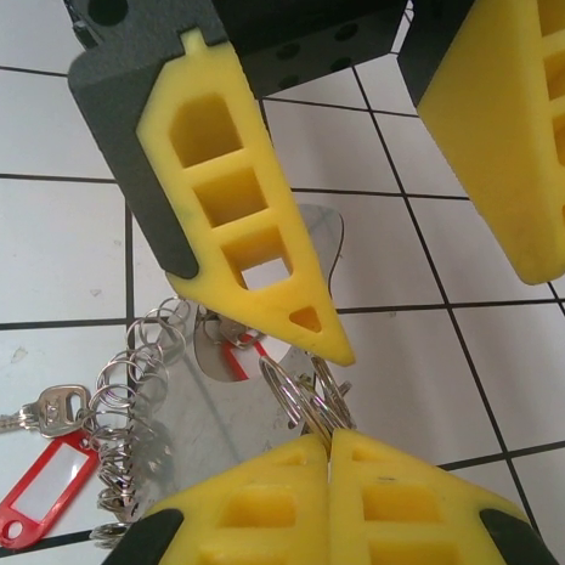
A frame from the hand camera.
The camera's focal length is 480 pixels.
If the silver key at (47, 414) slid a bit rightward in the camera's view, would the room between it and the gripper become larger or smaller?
smaller

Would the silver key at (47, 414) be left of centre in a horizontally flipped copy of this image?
no

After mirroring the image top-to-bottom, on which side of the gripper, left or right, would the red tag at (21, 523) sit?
left

